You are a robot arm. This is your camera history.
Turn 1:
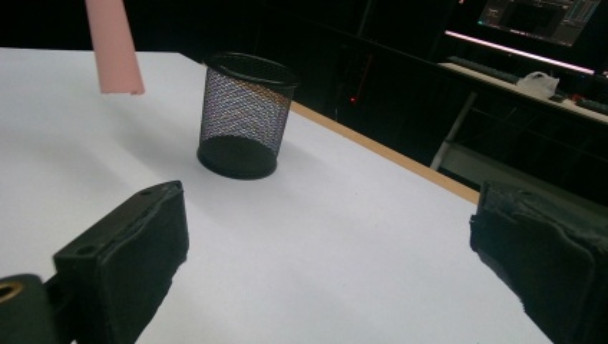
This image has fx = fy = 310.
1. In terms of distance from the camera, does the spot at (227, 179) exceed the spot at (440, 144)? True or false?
false
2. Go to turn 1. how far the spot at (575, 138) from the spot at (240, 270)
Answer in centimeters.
175.9
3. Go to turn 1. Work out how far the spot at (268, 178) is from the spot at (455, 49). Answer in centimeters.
148.3
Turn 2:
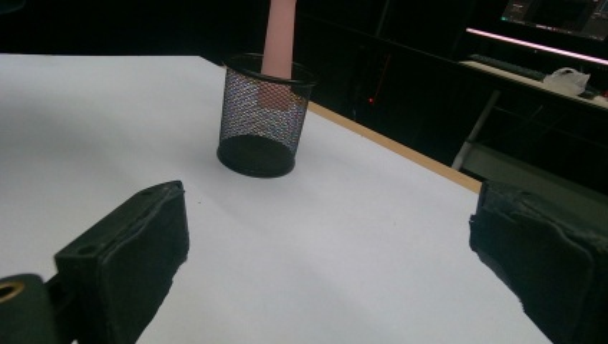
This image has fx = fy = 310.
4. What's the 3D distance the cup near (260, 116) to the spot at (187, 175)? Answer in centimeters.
8.4
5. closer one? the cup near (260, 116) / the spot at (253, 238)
spot at (253, 238)
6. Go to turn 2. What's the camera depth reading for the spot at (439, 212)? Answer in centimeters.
32.3
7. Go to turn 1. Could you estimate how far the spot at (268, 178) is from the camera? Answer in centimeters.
31.4
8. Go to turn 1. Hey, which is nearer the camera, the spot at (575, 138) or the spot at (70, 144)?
spot at (70, 144)
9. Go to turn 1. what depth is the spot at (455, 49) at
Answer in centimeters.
145.5
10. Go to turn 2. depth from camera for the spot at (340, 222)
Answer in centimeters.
27.1
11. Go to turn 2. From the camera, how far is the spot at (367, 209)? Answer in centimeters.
29.8
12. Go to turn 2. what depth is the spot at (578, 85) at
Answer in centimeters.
97.6
